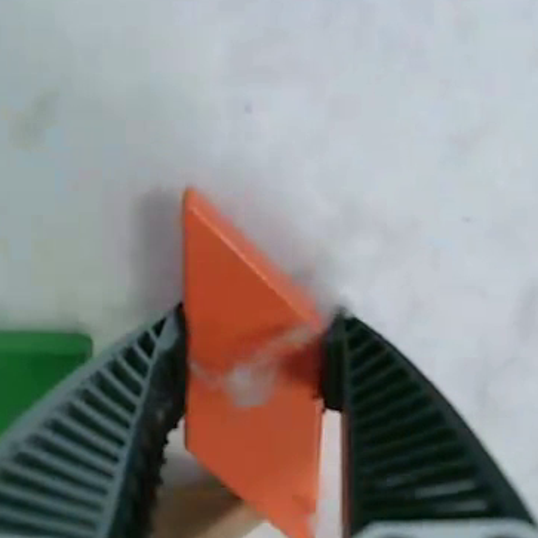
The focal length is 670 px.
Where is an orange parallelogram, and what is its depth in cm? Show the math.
Location: (255, 406)
Edge pixels: (190, 372), (319, 370)
Size in pixels = sqrt((319 - 190)^2 + (372 - 370)^2) = 129 px
Real size ≈ 2.2 cm
Distance from the camera = focal length * real size / size in pixels = 670 * 2.2 / 129 = 11.4 cm
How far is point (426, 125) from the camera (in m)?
0.114
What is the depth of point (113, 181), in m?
0.116
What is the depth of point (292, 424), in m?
0.115
